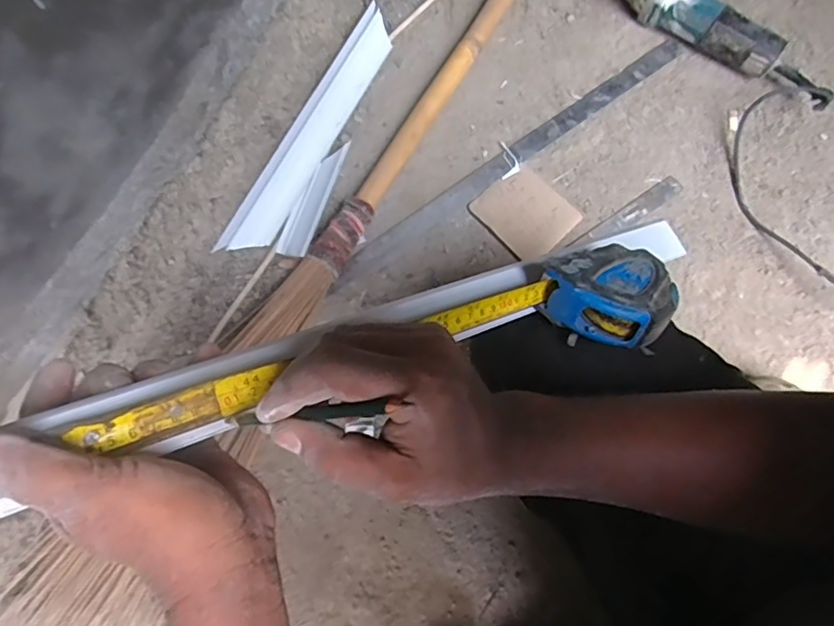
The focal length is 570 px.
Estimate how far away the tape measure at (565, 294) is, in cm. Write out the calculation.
Opposite edges: (61, 437), (674, 281)
Physical span across the line of sight ~ 40.3 cm
Span in pixels = sqrt((674 - 61)**2 + (437 - 281)**2) = 633 px
Distance from the camera = focal length * physical span / span in pixels = 570 * 40.3 / 633 = 36.3 cm
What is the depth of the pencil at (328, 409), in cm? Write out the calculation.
Opposite edges: (236, 418), (401, 403)
Physical span across the line of sight ~ 8.3 cm
Span in pixels = sqrt((401 - 236)**2 + (418 - 403)**2) = 166 px
Distance from the camera = focal length * physical span / span in pixels = 570 * 8.3 / 166 = 28.5 cm
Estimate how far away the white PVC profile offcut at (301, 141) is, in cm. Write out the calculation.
Opposite edges: (382, 17), (233, 249)
Physical span across the line of sight ~ 38.8 cm
Span in pixels = sqrt((382 - 233)**2 + (249 - 17)**2) = 276 px
Distance from the camera = focal length * physical span / span in pixels = 570 * 38.8 / 276 = 80.1 cm
